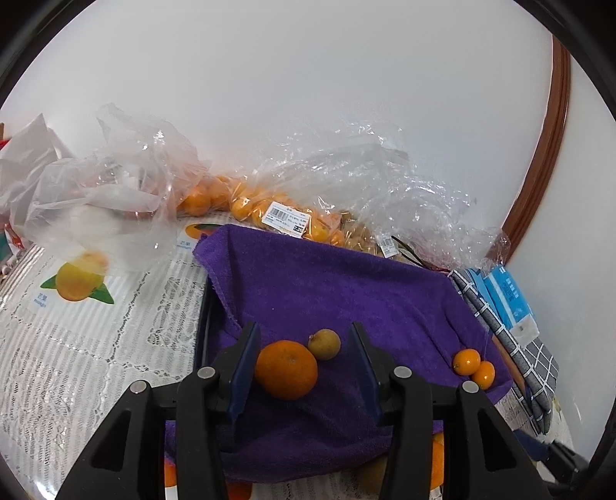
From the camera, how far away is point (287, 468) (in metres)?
0.084

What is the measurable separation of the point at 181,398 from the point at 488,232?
2.451 ft

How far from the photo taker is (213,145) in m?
0.330

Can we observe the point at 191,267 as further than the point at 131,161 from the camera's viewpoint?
Yes

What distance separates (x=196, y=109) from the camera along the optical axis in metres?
0.290

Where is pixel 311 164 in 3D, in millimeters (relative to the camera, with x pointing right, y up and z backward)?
(11, 164, -357)

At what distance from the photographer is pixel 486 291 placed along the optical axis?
1.184ft

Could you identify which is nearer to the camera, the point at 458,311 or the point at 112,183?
the point at 112,183

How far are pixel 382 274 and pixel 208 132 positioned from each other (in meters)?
0.342

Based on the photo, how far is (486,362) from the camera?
7.84 inches

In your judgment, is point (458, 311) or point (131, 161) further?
point (458, 311)

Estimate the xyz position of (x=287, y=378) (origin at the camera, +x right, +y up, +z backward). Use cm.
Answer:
(-1.0, -6.7, -13.2)

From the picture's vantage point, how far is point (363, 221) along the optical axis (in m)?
0.361

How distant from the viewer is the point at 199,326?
0.428ft

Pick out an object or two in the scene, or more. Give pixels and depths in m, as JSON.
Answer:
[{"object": "small brownish-green fruit", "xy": [324, 343], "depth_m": 0.171}, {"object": "purple towel", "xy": [346, 277], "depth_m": 0.280}]

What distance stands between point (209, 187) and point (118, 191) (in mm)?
169

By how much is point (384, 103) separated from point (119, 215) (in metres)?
0.439

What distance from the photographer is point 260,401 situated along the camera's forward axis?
132 mm
